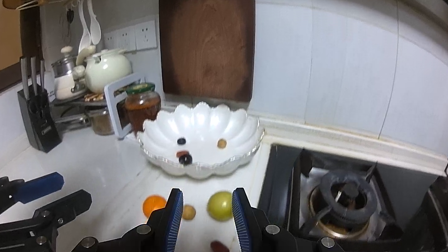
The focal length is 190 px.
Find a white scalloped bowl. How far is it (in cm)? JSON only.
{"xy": [201, 124], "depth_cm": 53.7}
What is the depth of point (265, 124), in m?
0.513
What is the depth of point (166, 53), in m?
0.499
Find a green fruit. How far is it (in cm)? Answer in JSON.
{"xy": [219, 207], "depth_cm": 27.0}
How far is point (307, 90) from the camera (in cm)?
43.2
